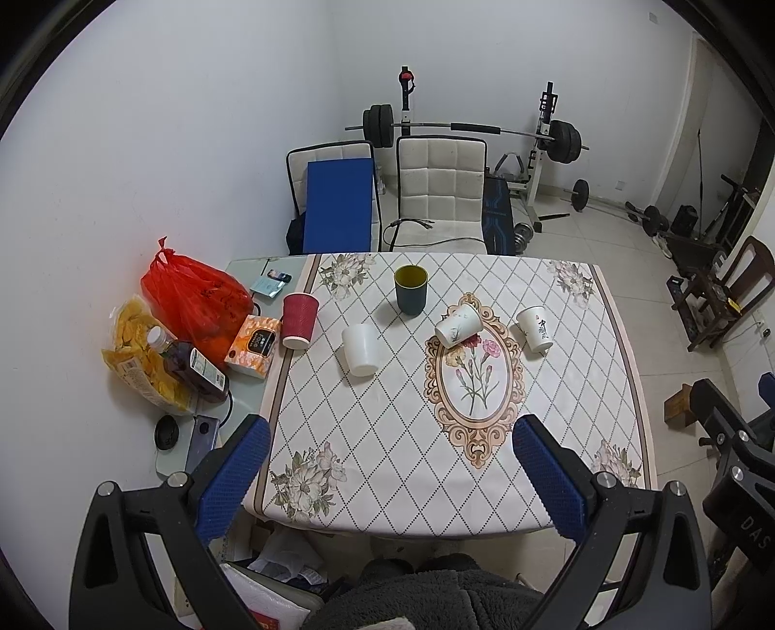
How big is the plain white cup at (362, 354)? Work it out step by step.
Real span ≈ 10.7 cm
Endpoints: (357, 324), (367, 376)
Apparent span = √((367 − 357)² + (376 − 324)²) = 53 px
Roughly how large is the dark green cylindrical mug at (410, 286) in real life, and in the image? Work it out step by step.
Real span ≈ 12.0 cm
Endpoints: (410, 264), (410, 316)
Apparent span = 316 − 264 = 52 px
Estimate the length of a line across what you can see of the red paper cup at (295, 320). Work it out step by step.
Real span ≈ 7.5 cm
Endpoints: (282, 320), (314, 322)
Apparent span = √((314 − 282)² + (322 − 320)²) = 32 px
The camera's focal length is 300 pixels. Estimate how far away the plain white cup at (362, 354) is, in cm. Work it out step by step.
Depth = focal length × real span / apparent span = 300 × 10.7 / 53 = 60.6 cm
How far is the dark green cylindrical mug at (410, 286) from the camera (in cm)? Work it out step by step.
Depth = focal length × real span / apparent span = 300 × 12.0 / 52 = 69.2 cm
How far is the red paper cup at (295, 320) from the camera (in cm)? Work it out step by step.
Depth = focal length × real span / apparent span = 300 × 7.5 / 32 = 70.3 cm
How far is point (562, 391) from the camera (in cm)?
56.5
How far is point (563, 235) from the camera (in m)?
1.972
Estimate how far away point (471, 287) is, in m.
0.743
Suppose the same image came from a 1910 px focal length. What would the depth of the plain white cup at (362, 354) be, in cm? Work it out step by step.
Depth = focal length × real span / apparent span = 1910 × 10.7 / 53 = 385.6 cm
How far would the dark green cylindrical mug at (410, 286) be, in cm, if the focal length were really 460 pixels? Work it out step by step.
Depth = focal length × real span / apparent span = 460 × 12.0 / 52 = 106.2 cm
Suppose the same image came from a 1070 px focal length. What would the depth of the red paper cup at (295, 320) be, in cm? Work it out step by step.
Depth = focal length × real span / apparent span = 1070 × 7.5 / 32 = 250.8 cm
